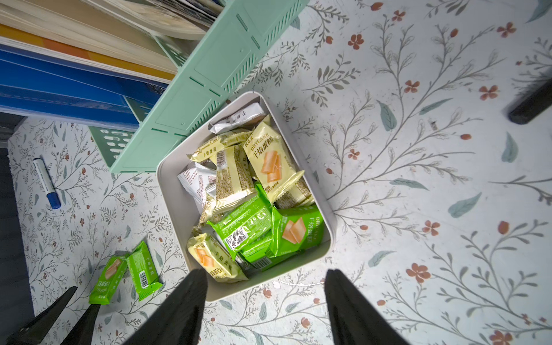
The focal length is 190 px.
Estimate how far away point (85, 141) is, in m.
0.444
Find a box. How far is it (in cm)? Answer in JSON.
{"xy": [185, 212], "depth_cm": 28.5}
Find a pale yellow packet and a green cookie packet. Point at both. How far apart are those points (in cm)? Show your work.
Pale yellow packet: pixel (277, 173), depth ≈ 20.7 cm
Green cookie packet: pixel (144, 276), depth ≈ 33.5 cm
Offset across the image ≈ 28.0 cm
Depth offset = 33.5 − 20.7 = 12.8 cm
Total distance = √(offset across the image² + depth offset²) = √(28.0² + 12.8²) = 30.8 cm
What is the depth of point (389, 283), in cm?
21.6
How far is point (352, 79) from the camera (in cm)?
23.5
